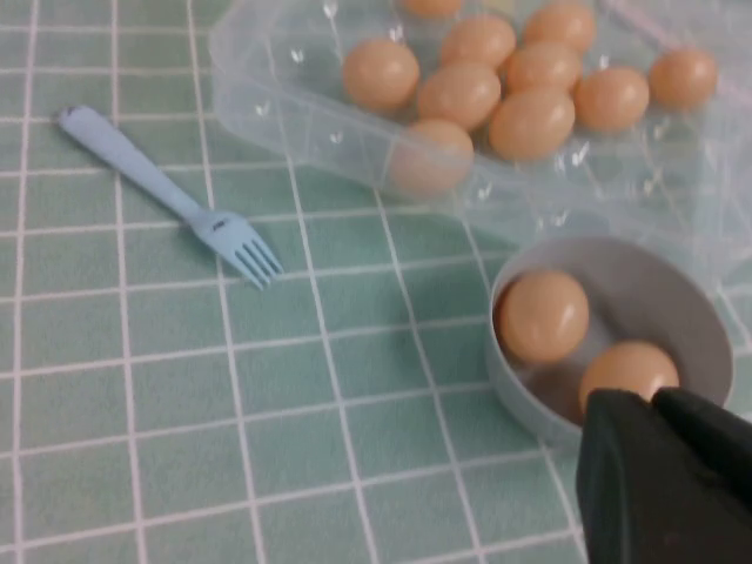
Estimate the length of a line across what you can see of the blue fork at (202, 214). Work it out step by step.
Physical size ~ 14.2 cm
Edge pixels: (71, 108), (278, 275)
Size in the image = sqrt((278 - 71)**2 + (275 - 108)**2) = 266 px
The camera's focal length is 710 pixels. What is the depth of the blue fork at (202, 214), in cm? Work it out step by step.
Depth = focal length * physical size / size in the image = 710 * 14.2 / 266 = 37.9 cm
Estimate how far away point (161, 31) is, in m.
0.431
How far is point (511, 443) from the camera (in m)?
0.328
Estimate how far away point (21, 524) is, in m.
0.288
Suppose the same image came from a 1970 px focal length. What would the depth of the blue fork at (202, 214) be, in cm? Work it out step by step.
Depth = focal length * physical size / size in the image = 1970 * 14.2 / 266 = 105.2 cm
